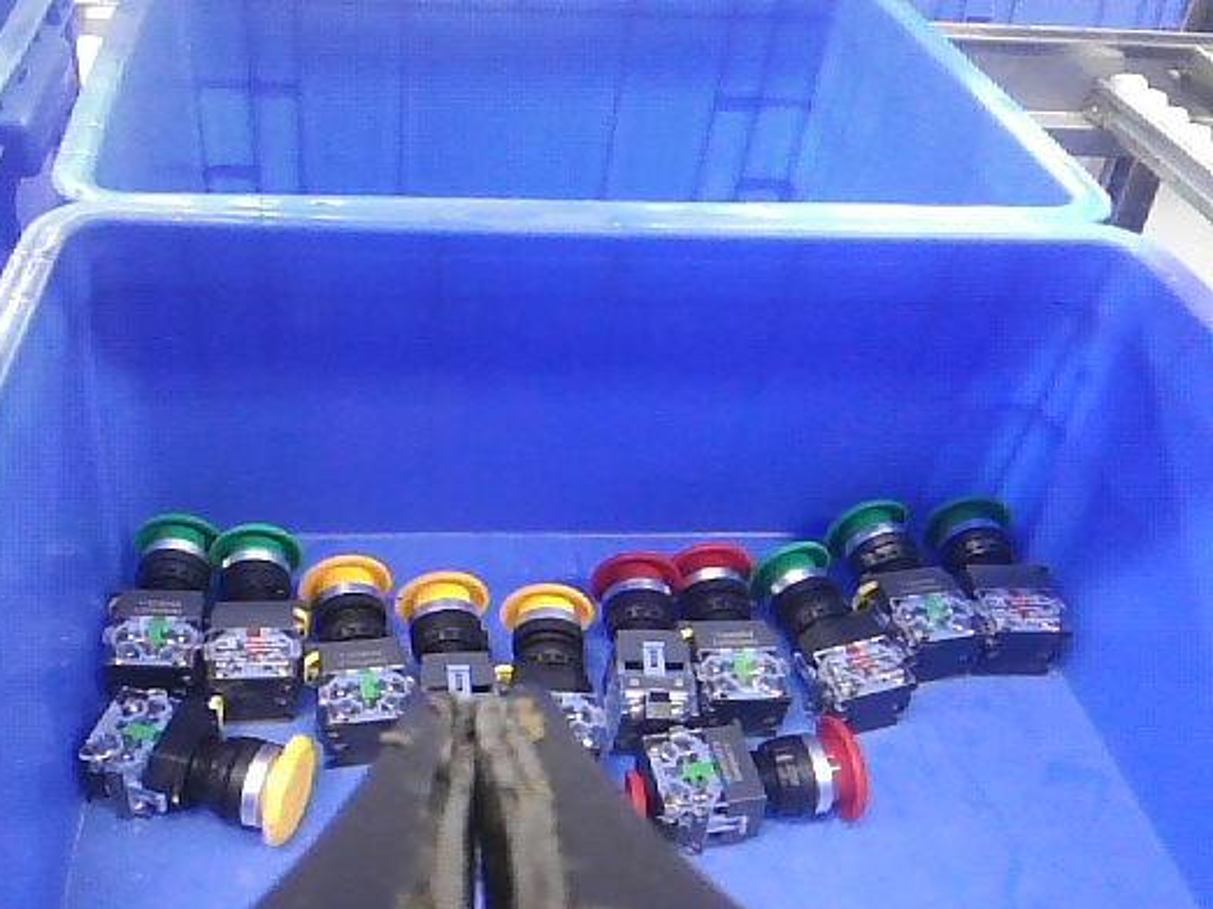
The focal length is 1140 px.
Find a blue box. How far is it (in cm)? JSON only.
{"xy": [270, 105], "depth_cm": 71.0}
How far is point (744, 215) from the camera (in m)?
0.442
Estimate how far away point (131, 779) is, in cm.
39.4
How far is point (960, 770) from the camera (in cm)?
44.7
